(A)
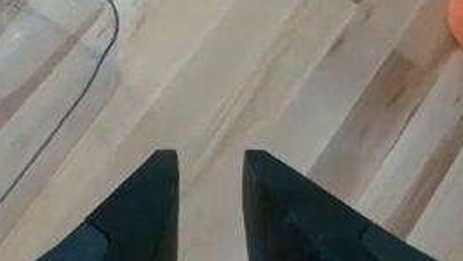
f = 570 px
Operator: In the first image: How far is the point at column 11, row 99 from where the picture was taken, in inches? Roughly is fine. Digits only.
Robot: 18
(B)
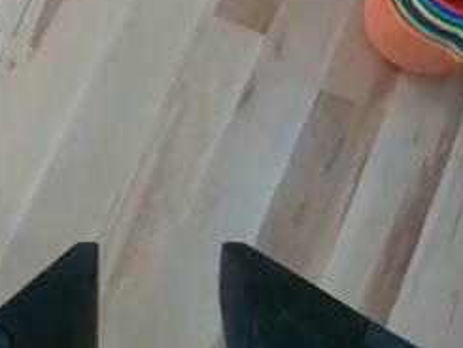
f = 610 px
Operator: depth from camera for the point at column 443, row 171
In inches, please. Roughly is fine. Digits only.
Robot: 16
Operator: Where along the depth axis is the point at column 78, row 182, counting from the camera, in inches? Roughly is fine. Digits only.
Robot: 15
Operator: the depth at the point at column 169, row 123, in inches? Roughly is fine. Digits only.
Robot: 15
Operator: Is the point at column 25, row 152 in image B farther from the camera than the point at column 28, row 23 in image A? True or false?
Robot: false
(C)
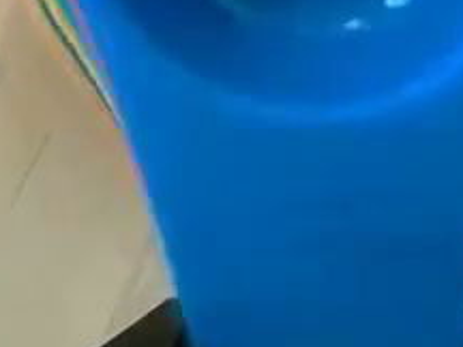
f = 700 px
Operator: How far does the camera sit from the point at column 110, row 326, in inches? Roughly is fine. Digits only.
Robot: 6
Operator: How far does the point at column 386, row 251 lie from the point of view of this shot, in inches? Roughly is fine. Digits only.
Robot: 3
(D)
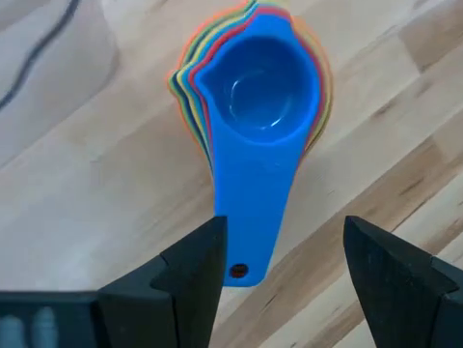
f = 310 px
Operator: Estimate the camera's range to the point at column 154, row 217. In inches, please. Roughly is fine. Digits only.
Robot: 8
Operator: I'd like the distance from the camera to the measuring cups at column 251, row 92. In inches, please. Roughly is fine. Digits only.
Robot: 6
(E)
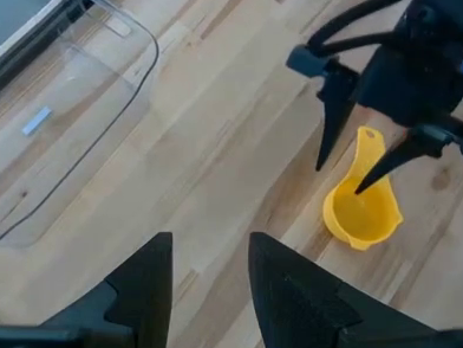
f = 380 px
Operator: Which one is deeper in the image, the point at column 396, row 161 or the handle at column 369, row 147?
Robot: handle at column 369, row 147
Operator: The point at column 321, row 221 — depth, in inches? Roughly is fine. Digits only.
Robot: 18
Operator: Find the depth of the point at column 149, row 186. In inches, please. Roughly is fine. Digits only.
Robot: 17
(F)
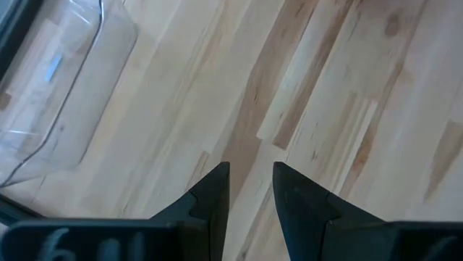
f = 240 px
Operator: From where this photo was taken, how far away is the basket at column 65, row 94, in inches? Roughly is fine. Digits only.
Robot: 13
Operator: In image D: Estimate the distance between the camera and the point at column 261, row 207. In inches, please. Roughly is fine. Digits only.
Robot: 6
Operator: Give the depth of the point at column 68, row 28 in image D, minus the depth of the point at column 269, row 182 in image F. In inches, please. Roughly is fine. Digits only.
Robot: -5
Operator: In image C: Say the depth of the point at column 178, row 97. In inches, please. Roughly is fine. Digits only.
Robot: 3
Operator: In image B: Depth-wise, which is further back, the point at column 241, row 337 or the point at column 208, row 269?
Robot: point at column 208, row 269
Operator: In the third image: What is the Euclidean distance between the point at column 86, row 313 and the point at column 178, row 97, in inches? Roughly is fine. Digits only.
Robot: 4
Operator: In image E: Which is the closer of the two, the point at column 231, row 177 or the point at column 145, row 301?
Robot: point at column 145, row 301
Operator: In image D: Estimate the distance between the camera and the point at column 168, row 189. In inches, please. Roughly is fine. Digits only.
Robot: 8
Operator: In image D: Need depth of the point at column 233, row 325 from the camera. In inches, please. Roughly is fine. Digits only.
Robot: 9
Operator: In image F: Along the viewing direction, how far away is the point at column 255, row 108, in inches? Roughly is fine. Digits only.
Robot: 13
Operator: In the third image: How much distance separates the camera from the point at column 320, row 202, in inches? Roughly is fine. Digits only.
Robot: 3
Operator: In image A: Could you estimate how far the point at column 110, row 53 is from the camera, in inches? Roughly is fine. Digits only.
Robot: 19
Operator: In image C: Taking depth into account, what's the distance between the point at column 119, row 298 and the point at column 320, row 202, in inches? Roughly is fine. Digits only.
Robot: 4
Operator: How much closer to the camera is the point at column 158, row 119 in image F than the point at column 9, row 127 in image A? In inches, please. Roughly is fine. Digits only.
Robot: 5
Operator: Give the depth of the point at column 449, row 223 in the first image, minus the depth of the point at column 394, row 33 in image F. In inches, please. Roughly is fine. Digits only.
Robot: 5
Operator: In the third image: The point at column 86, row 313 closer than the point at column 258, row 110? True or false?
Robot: false
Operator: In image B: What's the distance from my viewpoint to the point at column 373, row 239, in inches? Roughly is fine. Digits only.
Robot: 15
